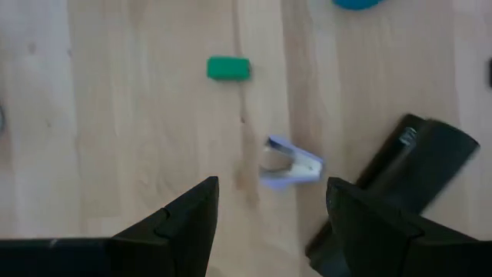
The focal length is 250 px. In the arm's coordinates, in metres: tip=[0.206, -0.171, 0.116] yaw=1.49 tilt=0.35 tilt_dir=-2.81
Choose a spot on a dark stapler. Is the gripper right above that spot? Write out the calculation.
Dark stapler: at (400, 181)
Where the gripper would land: (278, 156)
Offset right in the picture: about 0.087 m
Offset up in the picture: about -0.012 m
Picture right, in the arm's axes = (cos(yaw), sin(yaw)) = (cos(1.49), sin(1.49)) = (0.081, 0.997)
Picture up, in the arm's axes = (-sin(yaw), cos(yaw)) = (-0.997, 0.081)
Move = offset right * picture right + offset up * picture up = 0.087 * (0.081, 0.997) + (-0.012) * (-0.997, 0.081) = (0.019, 0.086) m
Target = tip + move = (0.206, -0.171) + (0.019, 0.086) = (0.225, -0.085) m
Length of the move = sqrt(0.019^2 + 0.086^2) = 0.088 m
Lined up (within 0.02 m)? 0.088 >= 0.02, so no
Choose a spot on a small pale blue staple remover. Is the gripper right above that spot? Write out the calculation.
Small pale blue staple remover: at (291, 163)
Where the gripper would land: (278, 156)
Offset right in the picture: about 0.013 m
Offset up in the picture: about -0.006 m
Picture right, in the arm's axes = (cos(yaw), sin(yaw)) = (cos(1.49), sin(1.49)) = (0.081, 0.997)
Picture up, in the arm's axes = (-sin(yaw), cos(yaw)) = (-0.997, 0.081)
Move = offset right * picture right + offset up * picture up = 0.013 * (0.081, 0.997) + (-0.006) * (-0.997, 0.081) = (0.007, 0.012) m
Target = tip + move = (0.206, -0.171) + (0.007, 0.012) = (0.213, -0.159) m
Length of the move = sqrt(0.007^2 + 0.012^2) = 0.014 m
Lined up (within 0.02 m)? 0.014 < 0.02, so yes
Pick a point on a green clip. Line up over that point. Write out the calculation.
Green clip: at (228, 68)
Where the gripper would land: (278, 156)
Offset right in the picture: about -0.045 m
Offset up in the picture: about 0.082 m
Picture right, in the arm's axes = (cos(yaw), sin(yaw)) = (cos(1.49), sin(1.49)) = (0.081, 0.997)
Picture up, in the arm's axes = (-sin(yaw), cos(yaw)) = (-0.997, 0.081)
Move = offset right * picture right + offset up * picture up = -0.045 * (0.081, 0.997) + 0.082 * (-0.997, 0.081) = (-0.085, -0.038) m
Target = tip + move = (0.206, -0.171) + (-0.085, -0.038) = (0.121, -0.209) m
Length of the move = sqrt((-0.085)^2 + (-0.038)^2) = 0.093 m
Lined up before moving (within 0.02 m)? 0.093 >= 0.02, so no
